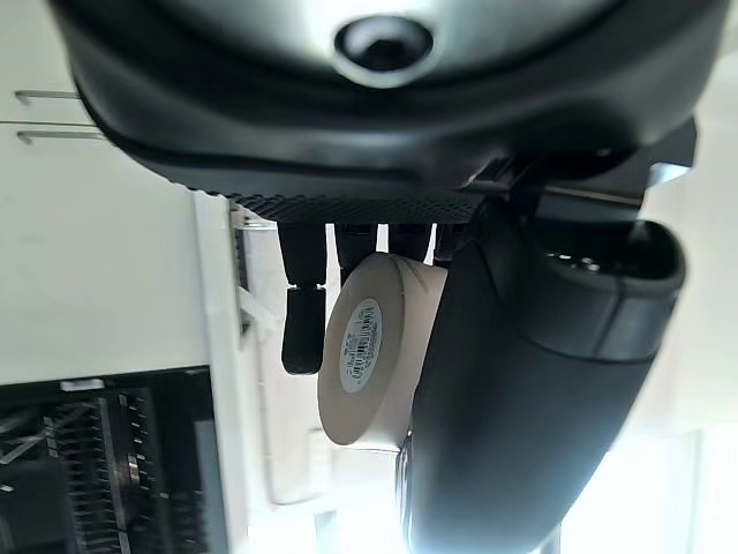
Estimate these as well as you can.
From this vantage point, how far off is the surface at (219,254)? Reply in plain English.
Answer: Around 616mm.
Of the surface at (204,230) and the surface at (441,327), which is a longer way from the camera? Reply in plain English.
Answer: The more distant is the surface at (204,230).
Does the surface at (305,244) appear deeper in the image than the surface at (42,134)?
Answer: nope
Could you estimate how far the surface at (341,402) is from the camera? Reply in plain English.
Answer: Somewhere near 125mm.
